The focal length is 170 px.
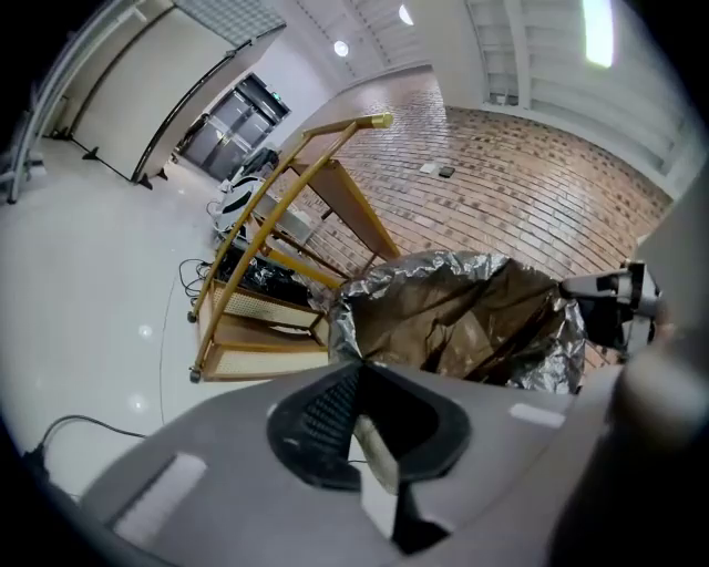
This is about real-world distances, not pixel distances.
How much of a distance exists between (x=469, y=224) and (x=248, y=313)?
1165mm

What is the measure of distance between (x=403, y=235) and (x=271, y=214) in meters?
0.81

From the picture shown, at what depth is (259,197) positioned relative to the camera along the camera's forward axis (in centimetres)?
42.9

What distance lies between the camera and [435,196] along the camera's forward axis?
3.039 feet

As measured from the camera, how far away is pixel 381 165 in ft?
4.21

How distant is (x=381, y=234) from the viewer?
1.599 ft

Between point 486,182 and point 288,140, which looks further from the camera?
point 288,140

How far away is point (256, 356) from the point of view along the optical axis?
0.42 meters

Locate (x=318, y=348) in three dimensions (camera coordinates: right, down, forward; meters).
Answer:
(-0.162, 0.271, 0.638)

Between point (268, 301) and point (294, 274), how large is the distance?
27.53 inches

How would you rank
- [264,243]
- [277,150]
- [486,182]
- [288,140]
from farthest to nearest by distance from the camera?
[288,140] → [277,150] → [486,182] → [264,243]

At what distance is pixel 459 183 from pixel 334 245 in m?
0.95

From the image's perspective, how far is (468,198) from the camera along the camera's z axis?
81.3 centimetres

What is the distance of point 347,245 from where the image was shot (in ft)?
3.81

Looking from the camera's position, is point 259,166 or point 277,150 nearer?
point 259,166

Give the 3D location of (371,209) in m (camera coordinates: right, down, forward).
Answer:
(0.033, -0.180, 0.403)

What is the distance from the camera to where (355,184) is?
33.3cm
